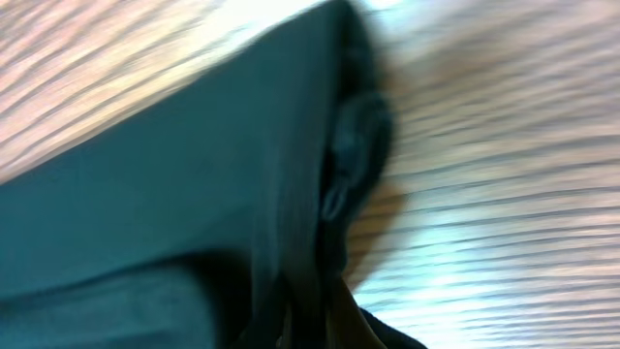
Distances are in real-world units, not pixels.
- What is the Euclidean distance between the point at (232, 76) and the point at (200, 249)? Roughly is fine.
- 9 centimeters
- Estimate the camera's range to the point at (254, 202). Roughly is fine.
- 15 centimeters
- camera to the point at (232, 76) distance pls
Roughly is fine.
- 13 centimeters
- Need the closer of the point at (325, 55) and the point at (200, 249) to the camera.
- the point at (325, 55)
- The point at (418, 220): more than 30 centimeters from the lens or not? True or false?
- false
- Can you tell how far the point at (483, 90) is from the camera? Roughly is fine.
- 11 centimeters
